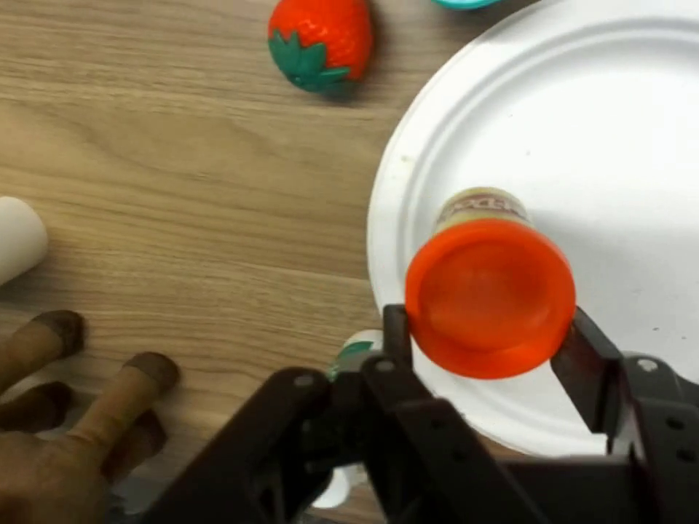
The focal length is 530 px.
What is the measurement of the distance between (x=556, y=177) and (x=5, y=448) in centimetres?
28.9

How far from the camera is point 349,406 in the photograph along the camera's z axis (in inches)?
4.61

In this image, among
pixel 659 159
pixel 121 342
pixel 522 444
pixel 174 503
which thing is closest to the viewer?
pixel 174 503

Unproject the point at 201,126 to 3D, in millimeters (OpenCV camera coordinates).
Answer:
(-76, -70, 283)

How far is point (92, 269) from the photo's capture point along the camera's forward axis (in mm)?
337

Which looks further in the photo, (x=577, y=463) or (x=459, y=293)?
(x=459, y=293)

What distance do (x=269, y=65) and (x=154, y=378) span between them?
195 millimetres

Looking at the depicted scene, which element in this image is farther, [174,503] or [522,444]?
[522,444]

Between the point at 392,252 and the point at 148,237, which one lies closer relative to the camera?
the point at 392,252

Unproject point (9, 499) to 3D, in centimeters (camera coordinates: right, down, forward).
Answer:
(-15.0, 10.5, 24.7)

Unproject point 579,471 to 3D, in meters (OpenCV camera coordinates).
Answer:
(0.040, 0.037, 0.090)

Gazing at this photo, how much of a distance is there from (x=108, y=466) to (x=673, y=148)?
328 millimetres

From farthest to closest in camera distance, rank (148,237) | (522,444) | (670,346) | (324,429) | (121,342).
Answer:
1. (121,342)
2. (148,237)
3. (522,444)
4. (670,346)
5. (324,429)

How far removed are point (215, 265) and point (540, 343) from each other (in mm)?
206

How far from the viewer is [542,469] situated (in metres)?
0.092

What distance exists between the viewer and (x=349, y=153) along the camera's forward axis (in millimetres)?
264

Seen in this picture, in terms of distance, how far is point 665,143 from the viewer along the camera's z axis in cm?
21.7

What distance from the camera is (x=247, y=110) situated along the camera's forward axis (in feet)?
0.896

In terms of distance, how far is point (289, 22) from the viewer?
0.210 meters

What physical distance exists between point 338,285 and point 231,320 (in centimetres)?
7.2

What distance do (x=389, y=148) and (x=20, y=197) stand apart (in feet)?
0.770

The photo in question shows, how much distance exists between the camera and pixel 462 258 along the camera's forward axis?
14.9 centimetres

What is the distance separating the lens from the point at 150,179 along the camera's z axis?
303 mm
